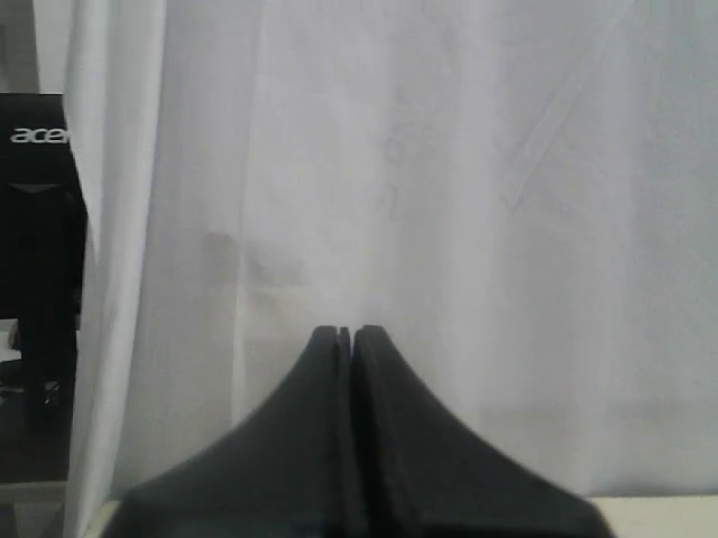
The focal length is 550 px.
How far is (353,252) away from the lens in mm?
711

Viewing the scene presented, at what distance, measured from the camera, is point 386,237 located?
2.339 feet

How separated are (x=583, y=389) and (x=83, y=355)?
667 mm

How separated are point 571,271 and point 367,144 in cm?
32.3

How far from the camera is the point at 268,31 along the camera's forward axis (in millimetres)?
665

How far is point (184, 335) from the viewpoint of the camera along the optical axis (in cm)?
70.3

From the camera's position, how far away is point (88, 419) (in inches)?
27.77

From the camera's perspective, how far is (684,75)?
28.12 inches

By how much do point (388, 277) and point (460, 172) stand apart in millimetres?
165

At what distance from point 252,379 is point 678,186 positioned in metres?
0.611

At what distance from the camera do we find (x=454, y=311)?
0.738m

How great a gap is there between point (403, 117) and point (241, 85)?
7.92 inches

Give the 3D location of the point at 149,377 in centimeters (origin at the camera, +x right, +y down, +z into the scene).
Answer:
(-26.6, 17.2, 71.5)

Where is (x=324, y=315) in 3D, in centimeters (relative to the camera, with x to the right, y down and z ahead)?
(-4.1, 9.4, 71.7)

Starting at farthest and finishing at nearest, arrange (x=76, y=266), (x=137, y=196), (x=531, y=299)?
(x=76, y=266) > (x=531, y=299) > (x=137, y=196)

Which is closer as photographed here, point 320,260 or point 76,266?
point 320,260

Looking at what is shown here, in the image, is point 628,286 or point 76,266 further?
point 76,266

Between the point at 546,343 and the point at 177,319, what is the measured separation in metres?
0.490

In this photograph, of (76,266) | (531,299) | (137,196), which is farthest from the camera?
(76,266)

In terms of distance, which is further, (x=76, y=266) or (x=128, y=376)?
(x=76, y=266)

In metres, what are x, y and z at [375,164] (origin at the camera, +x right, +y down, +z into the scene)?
(0.024, -0.101, 0.698)

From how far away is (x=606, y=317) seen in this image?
758 millimetres

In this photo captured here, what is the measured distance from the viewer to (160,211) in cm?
67.6
